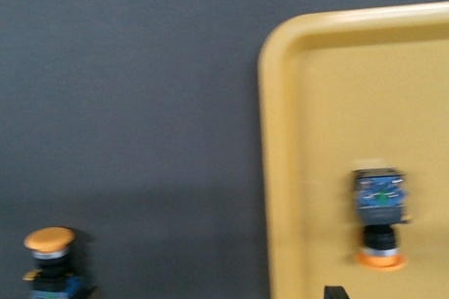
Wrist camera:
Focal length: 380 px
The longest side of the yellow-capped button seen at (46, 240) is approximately 0.04 metres.
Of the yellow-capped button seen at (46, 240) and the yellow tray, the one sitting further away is the yellow-capped button.
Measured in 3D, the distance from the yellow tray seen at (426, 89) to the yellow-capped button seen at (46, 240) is 0.35 metres.
